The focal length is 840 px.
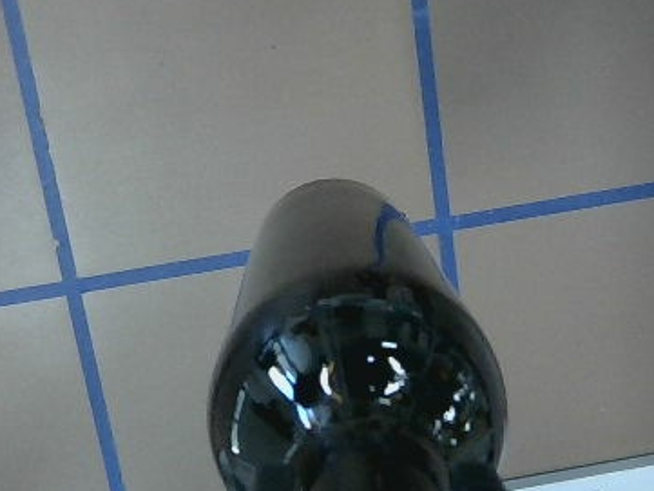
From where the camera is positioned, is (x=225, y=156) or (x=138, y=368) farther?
(x=138, y=368)

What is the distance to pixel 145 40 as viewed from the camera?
50.3 centimetres

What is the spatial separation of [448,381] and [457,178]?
1.167ft

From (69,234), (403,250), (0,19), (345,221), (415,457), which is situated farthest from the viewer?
(69,234)

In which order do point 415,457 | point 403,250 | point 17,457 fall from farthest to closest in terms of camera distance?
point 17,457 → point 403,250 → point 415,457

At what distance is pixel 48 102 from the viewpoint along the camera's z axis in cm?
50.9

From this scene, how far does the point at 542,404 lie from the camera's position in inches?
22.98

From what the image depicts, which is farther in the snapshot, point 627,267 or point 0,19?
point 627,267

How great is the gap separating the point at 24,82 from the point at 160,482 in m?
0.282

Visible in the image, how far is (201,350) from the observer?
21.98 inches

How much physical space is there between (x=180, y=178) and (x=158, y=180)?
0.014 m

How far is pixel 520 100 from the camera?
0.526 metres

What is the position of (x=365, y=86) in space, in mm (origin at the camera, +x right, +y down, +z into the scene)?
(24, -99, 517)

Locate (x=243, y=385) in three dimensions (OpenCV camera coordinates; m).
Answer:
(-0.020, 0.033, 0.199)

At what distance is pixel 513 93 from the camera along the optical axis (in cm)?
52.4

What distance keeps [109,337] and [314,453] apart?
15.91 inches

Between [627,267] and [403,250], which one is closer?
[403,250]

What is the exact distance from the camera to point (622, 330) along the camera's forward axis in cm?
57.2

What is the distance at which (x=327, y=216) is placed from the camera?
27.5cm

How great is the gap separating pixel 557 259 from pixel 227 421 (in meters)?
0.398

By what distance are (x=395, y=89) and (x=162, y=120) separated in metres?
0.147

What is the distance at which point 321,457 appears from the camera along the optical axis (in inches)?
6.68

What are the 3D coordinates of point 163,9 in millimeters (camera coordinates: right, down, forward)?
(-98, -142, 498)
